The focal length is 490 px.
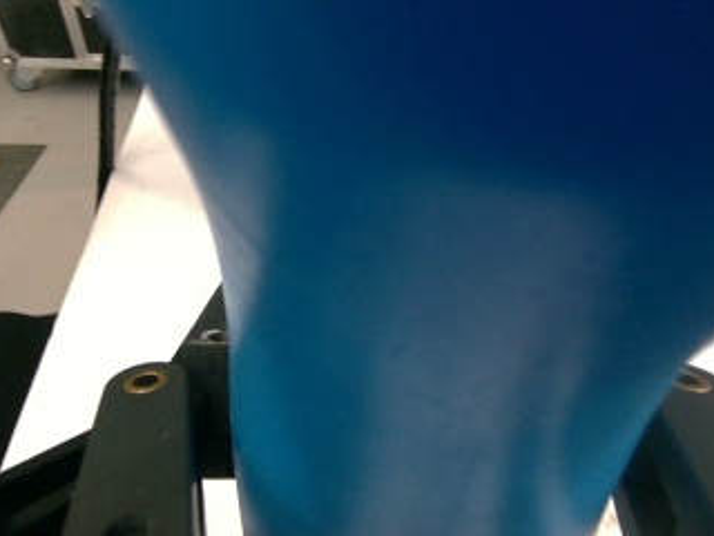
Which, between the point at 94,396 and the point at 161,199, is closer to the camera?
the point at 94,396

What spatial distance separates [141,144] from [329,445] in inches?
14.15

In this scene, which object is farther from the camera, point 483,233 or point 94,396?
point 94,396

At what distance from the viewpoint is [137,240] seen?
0.285 metres

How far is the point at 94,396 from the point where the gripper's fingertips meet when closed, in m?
0.163

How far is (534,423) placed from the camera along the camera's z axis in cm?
5.7

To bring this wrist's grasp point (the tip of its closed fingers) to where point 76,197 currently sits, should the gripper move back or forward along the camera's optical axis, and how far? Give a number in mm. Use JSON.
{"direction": "forward", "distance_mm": 1153}

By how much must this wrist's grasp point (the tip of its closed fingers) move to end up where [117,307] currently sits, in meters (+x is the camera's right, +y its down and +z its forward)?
(-0.130, 0.014, 0.134)

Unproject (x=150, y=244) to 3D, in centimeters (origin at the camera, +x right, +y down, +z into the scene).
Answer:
(-12.2, -1.4, 28.3)

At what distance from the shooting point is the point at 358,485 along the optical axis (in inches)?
2.59

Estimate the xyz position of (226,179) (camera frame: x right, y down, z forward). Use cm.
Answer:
(-1.2, -0.8, 4.5)

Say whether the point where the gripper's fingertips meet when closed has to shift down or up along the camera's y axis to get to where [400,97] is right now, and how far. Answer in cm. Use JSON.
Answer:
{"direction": "up", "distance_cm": 1.9}

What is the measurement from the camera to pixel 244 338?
0.201ft

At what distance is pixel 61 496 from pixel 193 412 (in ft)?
0.066

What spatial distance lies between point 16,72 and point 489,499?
2029 mm

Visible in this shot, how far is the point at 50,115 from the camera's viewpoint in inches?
61.59

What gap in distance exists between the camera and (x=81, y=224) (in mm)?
1191

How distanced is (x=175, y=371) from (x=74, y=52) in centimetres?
172.1

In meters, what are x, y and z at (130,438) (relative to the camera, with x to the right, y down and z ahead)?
(-0.030, 0.022, 0.062)

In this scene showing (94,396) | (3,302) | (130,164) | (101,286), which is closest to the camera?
(94,396)

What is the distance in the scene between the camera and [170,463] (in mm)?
59

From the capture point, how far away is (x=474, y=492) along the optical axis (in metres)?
0.065

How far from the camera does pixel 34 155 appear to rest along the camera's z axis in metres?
1.390

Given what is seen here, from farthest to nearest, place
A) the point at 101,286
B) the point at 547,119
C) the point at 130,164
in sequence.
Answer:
the point at 130,164 > the point at 101,286 > the point at 547,119

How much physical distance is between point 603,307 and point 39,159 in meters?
1.664

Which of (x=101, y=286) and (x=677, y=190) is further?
(x=101, y=286)

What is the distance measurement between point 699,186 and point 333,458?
0.050 m
